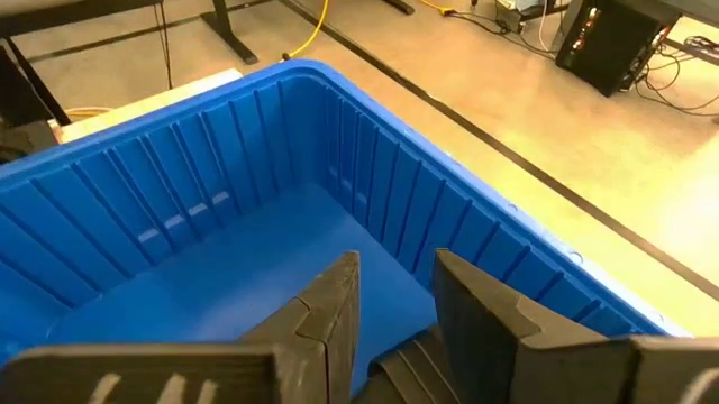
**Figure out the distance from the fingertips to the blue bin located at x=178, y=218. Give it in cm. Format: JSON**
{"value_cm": 42.5}

